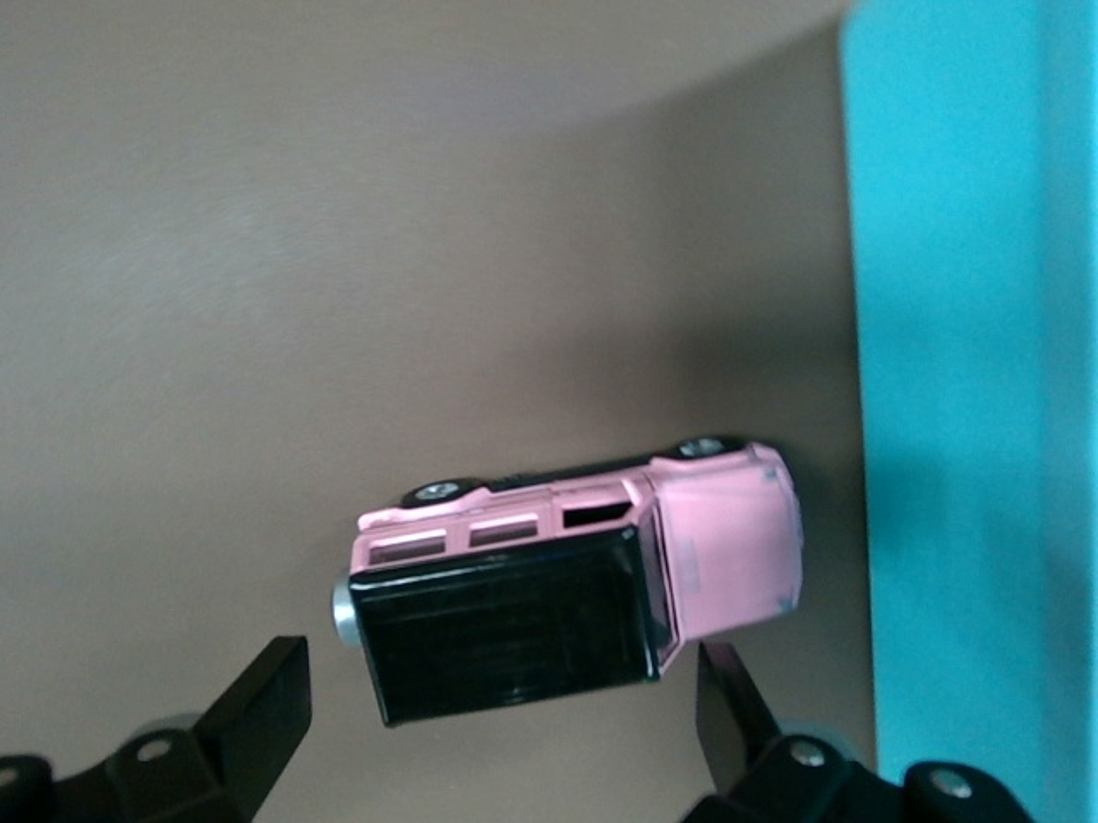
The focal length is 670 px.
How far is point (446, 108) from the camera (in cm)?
18.2
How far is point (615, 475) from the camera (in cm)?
18.0
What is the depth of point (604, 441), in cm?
20.1
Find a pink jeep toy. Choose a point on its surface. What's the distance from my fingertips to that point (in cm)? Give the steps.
Where the fingertips would meet: at (509, 655), depth: about 16.4 cm
Pink jeep toy: at (512, 590), depth: about 15.4 cm
Ahead = object depth - fingertip depth = 15.4 - 16.4 = -1.0 cm
Right of the fingertips: about 0.1 cm
Down from the fingertips: about -1.9 cm
Total distance = sqrt(ahead^2 + right^2 + down^2) = sqrt((-1.0)^2 + 0.1^2 + (-1.9)^2) = 2.1 cm
